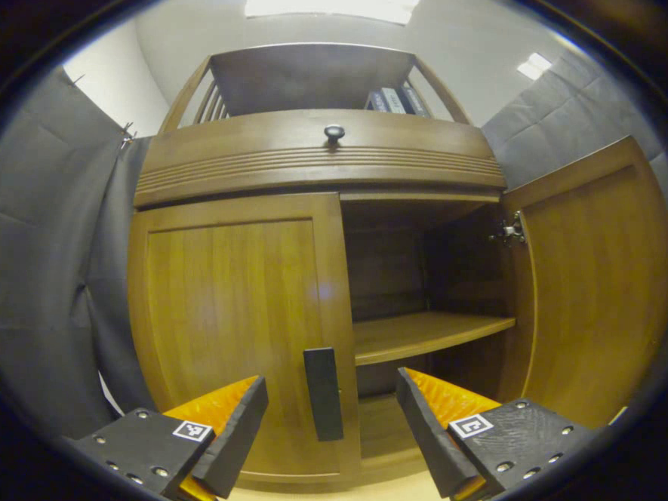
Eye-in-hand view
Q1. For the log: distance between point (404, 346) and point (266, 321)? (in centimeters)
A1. approximately 18.3 cm

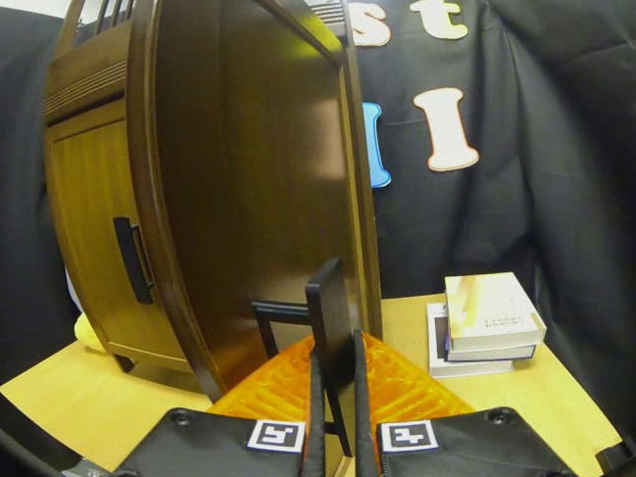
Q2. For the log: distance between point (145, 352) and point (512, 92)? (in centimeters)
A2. approximately 131.2 cm

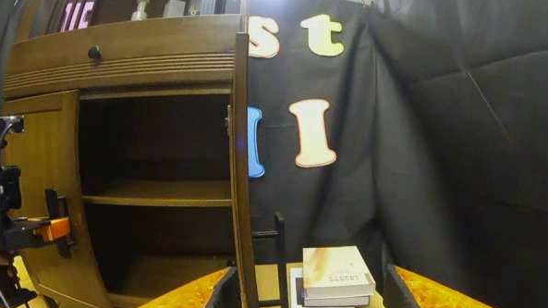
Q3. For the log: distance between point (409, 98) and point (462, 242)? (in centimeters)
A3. approximately 58.9 cm

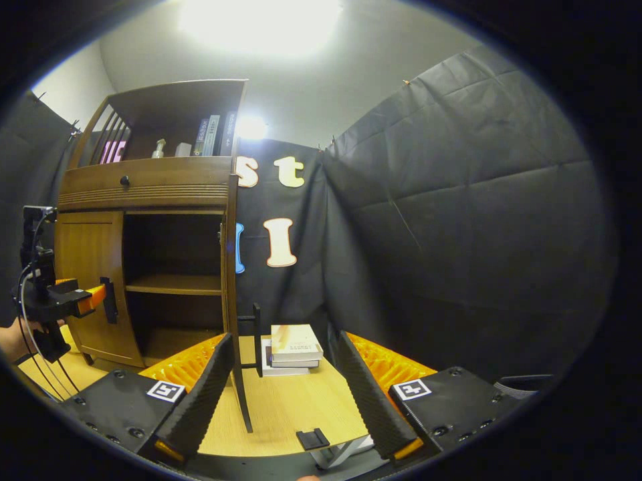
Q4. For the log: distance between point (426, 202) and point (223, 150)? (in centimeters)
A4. approximately 66.6 cm

